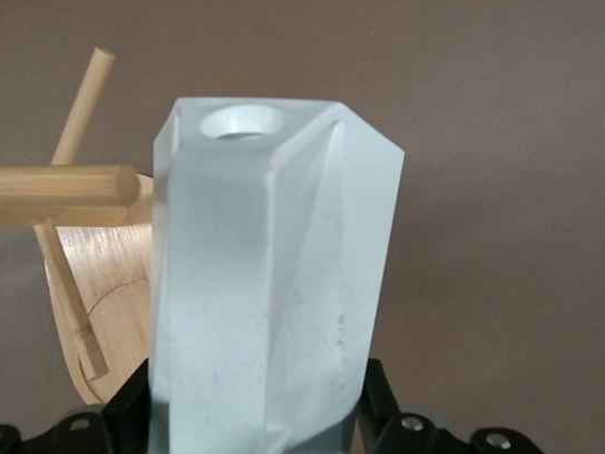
- nearer to lens (pixel (x=433, y=69) / pixel (x=291, y=190)): Pixel (x=291, y=190).
- viewer distance to pixel (x=164, y=379): 10.5 cm.
- pixel (x=535, y=316) z distance from camera: 41.8 cm.
- Distance (pixel (x=535, y=316), pixel (x=433, y=69)): 25.2 cm.
- depth order pixel (x=309, y=357) vs pixel (x=179, y=2) - farther: Pixel (x=179, y=2).
- pixel (x=3, y=439) camera distance: 9.9 cm.
